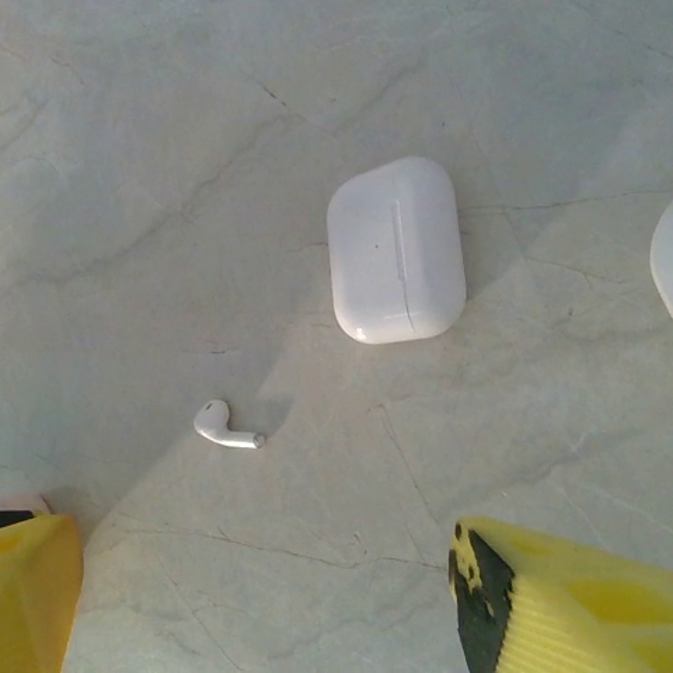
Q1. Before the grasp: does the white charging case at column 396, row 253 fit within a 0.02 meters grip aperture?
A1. No.

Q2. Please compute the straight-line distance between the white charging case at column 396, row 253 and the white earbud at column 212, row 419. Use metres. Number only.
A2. 0.105

